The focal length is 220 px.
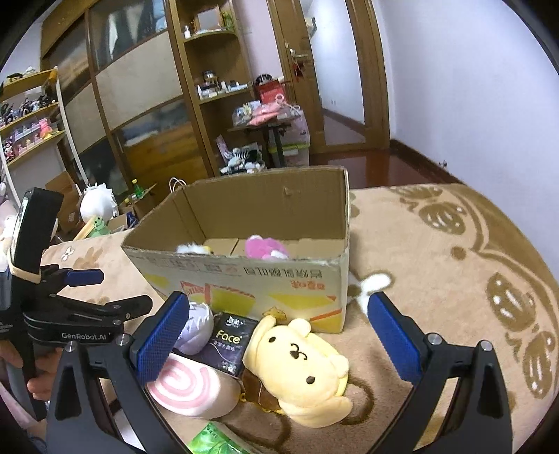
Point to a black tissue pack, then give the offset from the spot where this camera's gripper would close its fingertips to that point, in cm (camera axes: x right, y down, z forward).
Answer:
(229, 345), offset (-4.9, 7.4, 5.6)

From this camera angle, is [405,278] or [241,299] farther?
[405,278]

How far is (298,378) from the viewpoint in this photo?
0.131 metres

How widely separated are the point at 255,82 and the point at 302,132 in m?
0.574

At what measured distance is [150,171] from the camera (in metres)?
1.360

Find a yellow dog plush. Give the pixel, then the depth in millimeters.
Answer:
[304, 363], 140 millimeters

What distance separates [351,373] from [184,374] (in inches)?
5.67

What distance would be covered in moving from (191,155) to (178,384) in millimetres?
1430

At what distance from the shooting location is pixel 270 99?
1412 millimetres

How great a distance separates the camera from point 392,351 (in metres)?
0.074

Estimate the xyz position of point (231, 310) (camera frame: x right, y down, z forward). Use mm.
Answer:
(-51, 83, 213)

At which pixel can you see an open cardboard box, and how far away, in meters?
(245,279), 0.165 meters

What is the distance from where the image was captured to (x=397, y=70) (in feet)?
4.113

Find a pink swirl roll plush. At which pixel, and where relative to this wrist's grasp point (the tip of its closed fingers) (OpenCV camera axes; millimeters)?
(185, 384), offset (-76, 86, -1)

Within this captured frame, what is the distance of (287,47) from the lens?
1276mm

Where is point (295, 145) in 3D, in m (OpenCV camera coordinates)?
(0.113, -0.603, 1.423)

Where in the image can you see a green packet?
[213,440]

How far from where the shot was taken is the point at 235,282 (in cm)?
17.1

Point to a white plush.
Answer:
(190, 249)

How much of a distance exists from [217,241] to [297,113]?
3.769 feet

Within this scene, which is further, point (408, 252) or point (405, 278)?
point (408, 252)

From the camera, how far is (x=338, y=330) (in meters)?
0.189

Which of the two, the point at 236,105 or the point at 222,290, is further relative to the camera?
the point at 236,105
